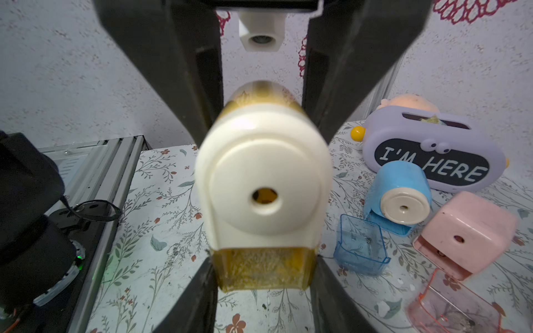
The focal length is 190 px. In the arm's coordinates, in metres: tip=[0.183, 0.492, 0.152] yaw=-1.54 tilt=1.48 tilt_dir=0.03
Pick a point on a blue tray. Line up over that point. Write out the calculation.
Blue tray: at (360, 247)
Where the gripper would land: (265, 269)
Offset right in the image ≈ 0.128 m
Offset up in the image ≈ 0.101 m
Image right, in the arm's axes = (cos(yaw), sin(yaw)) = (cos(-1.54), sin(-1.54)) = (0.031, -1.000)
Image up, in the arm's axes = (-sin(yaw), cos(yaw)) = (1.000, 0.031)
Move = offset right · image right + offset up · image up = 0.128 · (0.031, -1.000) + 0.101 · (1.000, 0.031) = (0.105, -0.125) m
Target = tip + move = (0.183, 0.492) + (0.105, -0.125) = (0.288, 0.367) m
Distance to move = √(0.105² + (-0.125)²) = 0.163 m
Lined up already (within 0.02 m)? 0.163 ≥ 0.02, so no
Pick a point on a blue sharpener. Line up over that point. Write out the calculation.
Blue sharpener: at (400, 198)
Where the gripper would land: (265, 269)
Offset right in the image ≈ 0.162 m
Offset up in the image ≈ 0.114 m
Image right, in the arm's axes = (cos(yaw), sin(yaw)) = (cos(-1.54), sin(-1.54)) = (0.031, -1.000)
Image up, in the arm's axes = (-sin(yaw), cos(yaw)) = (1.000, 0.031)
Move = offset right · image right + offset up · image up = 0.162 · (0.031, -1.000) + 0.114 · (1.000, 0.031) = (0.119, -0.158) m
Target = tip + move = (0.183, 0.492) + (0.119, -0.158) = (0.302, 0.334) m
Distance to move = √(0.119² + (-0.158)²) = 0.198 m
Lined up already (within 0.02 m)? 0.198 ≥ 0.02, so no
